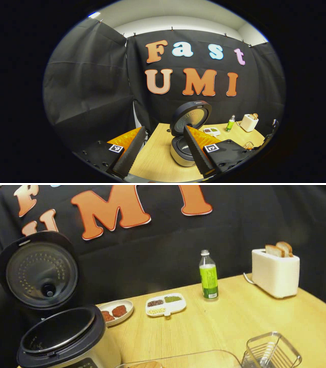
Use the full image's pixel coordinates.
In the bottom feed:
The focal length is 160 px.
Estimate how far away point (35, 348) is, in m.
0.311
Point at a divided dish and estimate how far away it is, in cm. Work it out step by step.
Position in the image: (165, 304)
Endpoints: (144, 310), (185, 300)
Size in pixels = √((185 - 144)² + (310 - 300)²) = 42 px
True size ≈ 16.5 cm
Depth = focal length · true size / size in pixels = 160 · 16.5 / 42 = 62.9 cm
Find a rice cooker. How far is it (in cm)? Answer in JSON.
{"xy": [65, 350], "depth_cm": 25.1}
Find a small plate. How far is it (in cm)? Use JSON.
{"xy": [116, 310], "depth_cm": 69.1}
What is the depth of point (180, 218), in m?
0.672
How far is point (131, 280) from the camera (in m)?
0.839
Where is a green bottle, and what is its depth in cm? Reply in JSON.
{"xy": [208, 275], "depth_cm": 52.7}
